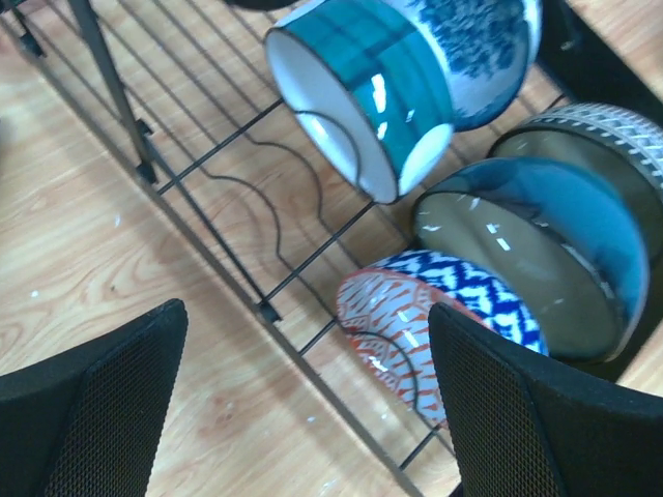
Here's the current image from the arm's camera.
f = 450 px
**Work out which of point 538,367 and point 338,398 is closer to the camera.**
point 538,367

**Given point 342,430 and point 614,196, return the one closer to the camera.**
point 614,196

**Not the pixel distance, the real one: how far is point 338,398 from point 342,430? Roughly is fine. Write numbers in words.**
twenty millimetres

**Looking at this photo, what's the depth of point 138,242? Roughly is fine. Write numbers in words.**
two hundred seventy-six millimetres

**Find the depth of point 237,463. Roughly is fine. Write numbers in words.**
two hundred sixty-four millimetres

